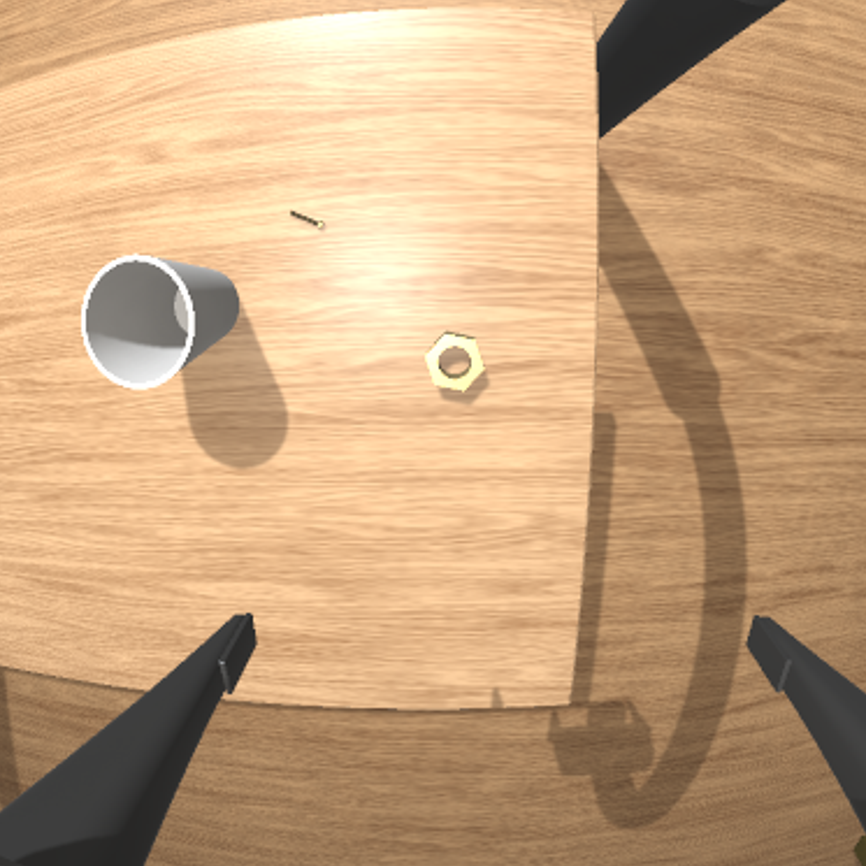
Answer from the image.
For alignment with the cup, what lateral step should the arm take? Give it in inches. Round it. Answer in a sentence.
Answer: My estimate is 8 inches to the left.
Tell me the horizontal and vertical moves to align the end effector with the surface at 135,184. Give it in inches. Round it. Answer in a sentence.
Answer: That's 9 inches to the left and 6 inches up.
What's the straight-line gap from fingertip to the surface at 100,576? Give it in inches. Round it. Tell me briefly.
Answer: About 17 inches.
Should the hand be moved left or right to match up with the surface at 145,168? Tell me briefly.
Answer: Left, as far as I can tell.
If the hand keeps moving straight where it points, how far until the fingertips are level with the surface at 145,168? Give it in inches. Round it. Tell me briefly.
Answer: Approximately 11 inches.
